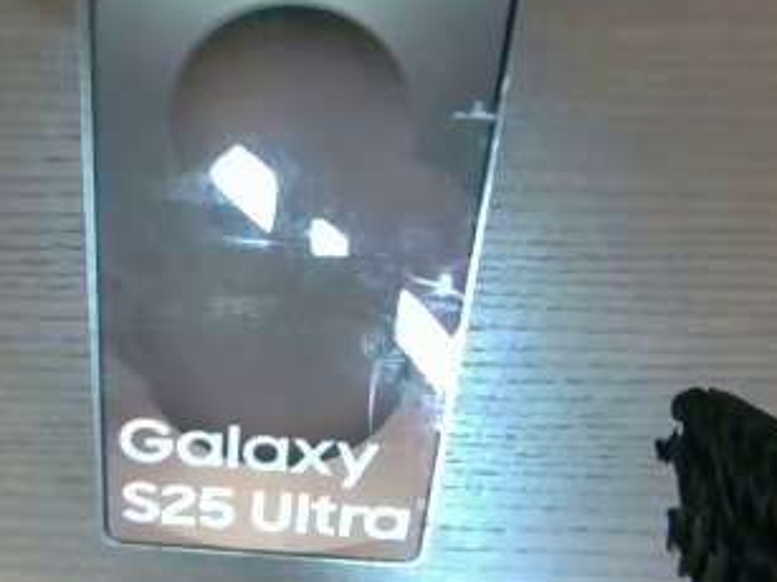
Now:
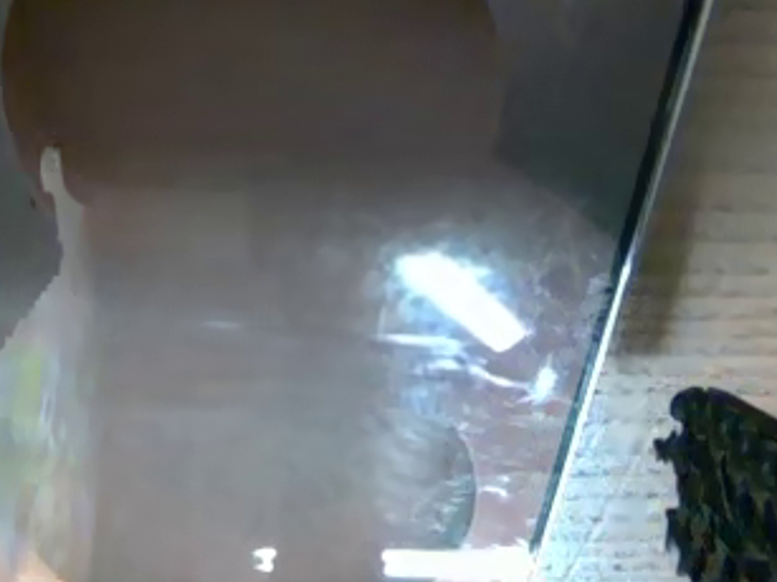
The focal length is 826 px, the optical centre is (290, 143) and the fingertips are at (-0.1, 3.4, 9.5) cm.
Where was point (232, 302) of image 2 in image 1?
[274, 232]
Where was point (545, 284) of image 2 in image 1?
[441, 224]
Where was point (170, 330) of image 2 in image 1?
[235, 253]
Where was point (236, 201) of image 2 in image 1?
[274, 178]
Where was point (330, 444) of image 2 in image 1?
[326, 320]
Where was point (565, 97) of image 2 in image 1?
[443, 125]
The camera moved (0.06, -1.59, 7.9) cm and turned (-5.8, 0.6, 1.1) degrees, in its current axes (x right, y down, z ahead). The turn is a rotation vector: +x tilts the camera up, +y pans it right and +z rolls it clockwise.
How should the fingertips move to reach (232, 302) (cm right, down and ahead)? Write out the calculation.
Same point in image 1: (274, 232)
Lens distortion: small
Without the rotation = (274, 232) rotated by (5.8, -0.6, -1.1) degrees = (266, 148)
Disparity in y = 148 - 302 = -154 px
Pixels from centre = 148 - 143 = 5 px
Depth = (focal length * move down - pixels from centre * move ahead) / disparity = (826 * (-1.59) - 5 * 7.9) / (-154) = (-1313.34 - 39.5) / (-154) = -1352.84 / (-154) = 8.8 cm
Right of the camera = (x - centre x) * depth / focal length = (232 - 290) * 8.8 / 826 = -0.6 cm
Down from the camera = (y - centre y) * depth / focal length = (302 - 143) * 8.8 / 826 = 1.7 cm
Offset = (right, down, depth) - fingertips = (-0.6, 1.7, 8.8) - (-0.1, 3.4, 9.5) = (-0.5, -1.7, -0.7) cm
Would the fingertips close on that exact spot? no
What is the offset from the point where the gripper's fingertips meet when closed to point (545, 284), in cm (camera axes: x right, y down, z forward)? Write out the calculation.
Same point in image 1: (441, 224)
Lens distortion: small
Without the rotation = (441, 224) rotated by (5.8, -0.6, -1.1) degrees = (432, 137)
Disparity in y = 137 - 284 = -147 px
Pixels from centre = 137 - 143 = -6 px
Depth = (focal length * move down - pixels from centre * move ahead) / disparity = (826 * (-1.59) - (-6) * 7.9) / (-147) = (-1313.34 - (-47.4)) / (-147) = -1265.94 / (-147) = 8.6 cm
Right of the camera = (x - centre x) * depth / focal length = (545 - 290) * 8.6 / 826 = 2.7 cm
Down from the camera = (y - centre y) * depth / focal length = (284 - 143) * 8.6 / 826 = 1.5 cm
Offset = (right, down, depth) - fingertips = (2.7, 1.5, 8.6) - (-0.1, 3.4, 9.5) = (2.8, -1.9, -0.9) cm
Would the fingertips close on that exact spot? no
